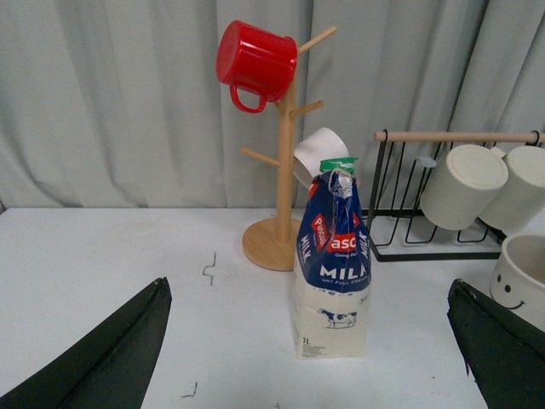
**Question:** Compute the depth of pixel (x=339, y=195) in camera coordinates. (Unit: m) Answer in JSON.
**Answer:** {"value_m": 0.277}

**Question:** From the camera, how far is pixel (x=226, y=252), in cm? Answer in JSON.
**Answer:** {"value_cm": 52.6}

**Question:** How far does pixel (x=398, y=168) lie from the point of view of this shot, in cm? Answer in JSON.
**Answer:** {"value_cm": 56.1}

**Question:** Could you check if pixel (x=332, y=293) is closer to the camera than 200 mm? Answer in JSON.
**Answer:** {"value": false}

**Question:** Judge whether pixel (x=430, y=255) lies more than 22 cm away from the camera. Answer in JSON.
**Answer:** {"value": true}

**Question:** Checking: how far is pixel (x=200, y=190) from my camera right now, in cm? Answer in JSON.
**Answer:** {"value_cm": 60.3}

